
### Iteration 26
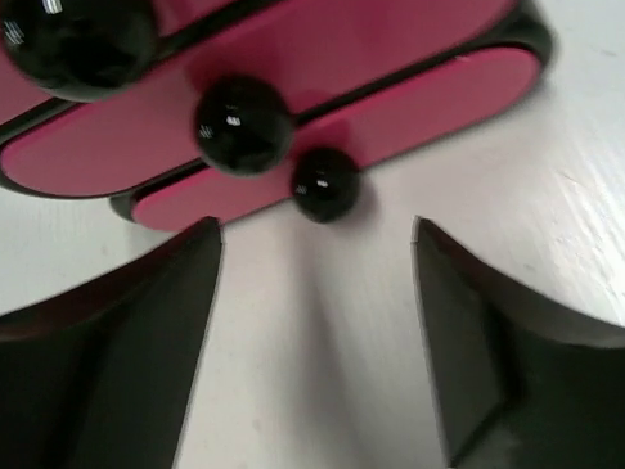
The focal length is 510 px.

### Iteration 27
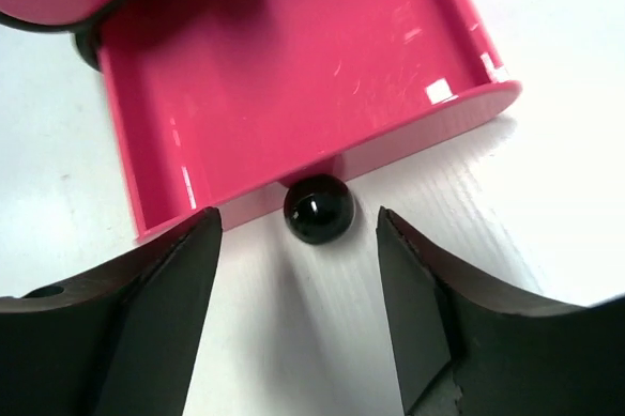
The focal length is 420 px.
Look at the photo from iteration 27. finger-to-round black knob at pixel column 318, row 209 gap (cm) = 2
